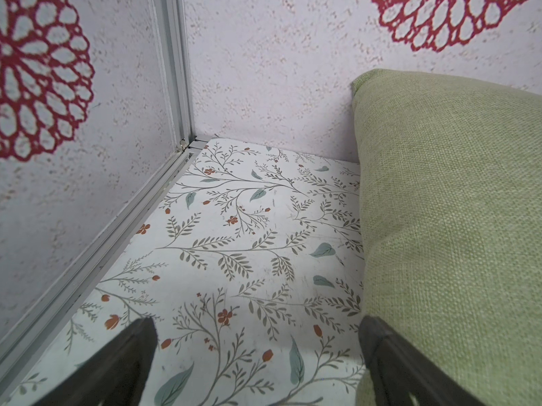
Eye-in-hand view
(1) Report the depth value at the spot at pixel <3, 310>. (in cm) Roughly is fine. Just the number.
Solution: 21
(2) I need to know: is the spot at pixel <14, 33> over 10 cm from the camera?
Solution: yes
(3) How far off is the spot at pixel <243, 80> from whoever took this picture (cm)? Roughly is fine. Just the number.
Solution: 41
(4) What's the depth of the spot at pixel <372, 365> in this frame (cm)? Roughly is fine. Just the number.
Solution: 9
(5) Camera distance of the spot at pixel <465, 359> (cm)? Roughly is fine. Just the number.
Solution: 11
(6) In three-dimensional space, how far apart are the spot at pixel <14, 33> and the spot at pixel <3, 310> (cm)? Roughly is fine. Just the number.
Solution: 24
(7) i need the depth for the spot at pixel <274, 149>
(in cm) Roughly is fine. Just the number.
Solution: 43
